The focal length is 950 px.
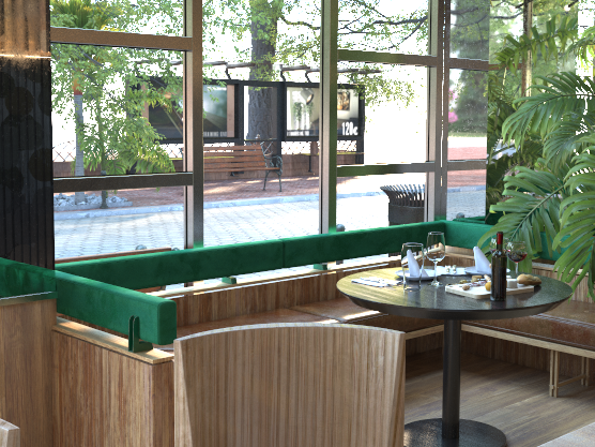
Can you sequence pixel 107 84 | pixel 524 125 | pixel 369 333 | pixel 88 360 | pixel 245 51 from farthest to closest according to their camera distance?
pixel 524 125 → pixel 245 51 → pixel 107 84 → pixel 88 360 → pixel 369 333

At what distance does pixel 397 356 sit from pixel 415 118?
14.6ft

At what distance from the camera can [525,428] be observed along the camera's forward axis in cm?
467

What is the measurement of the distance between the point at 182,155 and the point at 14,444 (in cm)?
376

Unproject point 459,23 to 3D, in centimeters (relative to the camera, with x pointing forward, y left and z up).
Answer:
(613, -106, 131)

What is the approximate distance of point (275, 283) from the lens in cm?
530

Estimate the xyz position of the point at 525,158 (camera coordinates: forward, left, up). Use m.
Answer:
(6.33, -1.55, 0.44)

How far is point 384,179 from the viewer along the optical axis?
607cm

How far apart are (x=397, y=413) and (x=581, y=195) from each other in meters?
3.54

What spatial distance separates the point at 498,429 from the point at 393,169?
2.01 meters

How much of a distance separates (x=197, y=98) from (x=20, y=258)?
4.55ft

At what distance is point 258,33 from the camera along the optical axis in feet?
17.4

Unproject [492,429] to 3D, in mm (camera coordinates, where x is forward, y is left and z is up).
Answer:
(4589, -954, -1001)

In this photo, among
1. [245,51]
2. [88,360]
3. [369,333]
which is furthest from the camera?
[245,51]

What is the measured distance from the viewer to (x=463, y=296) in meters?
4.15

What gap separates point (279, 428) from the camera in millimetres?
1974

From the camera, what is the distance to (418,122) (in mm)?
6237

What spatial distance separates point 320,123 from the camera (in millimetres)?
5666

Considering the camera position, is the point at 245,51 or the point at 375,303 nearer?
the point at 375,303

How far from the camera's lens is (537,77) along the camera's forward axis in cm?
590

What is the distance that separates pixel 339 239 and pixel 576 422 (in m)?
1.70

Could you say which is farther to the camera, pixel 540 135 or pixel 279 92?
pixel 540 135

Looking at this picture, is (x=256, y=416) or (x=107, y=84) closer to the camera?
(x=256, y=416)
